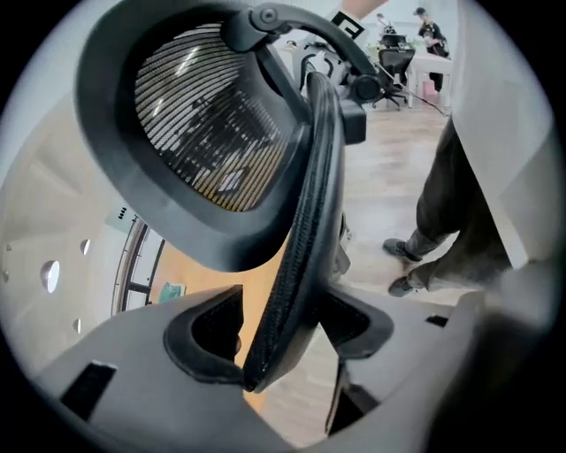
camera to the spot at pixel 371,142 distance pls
120.5 cm
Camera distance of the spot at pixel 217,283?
39.5 cm
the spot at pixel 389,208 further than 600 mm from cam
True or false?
true
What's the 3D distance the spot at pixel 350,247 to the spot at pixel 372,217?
31.1 cm
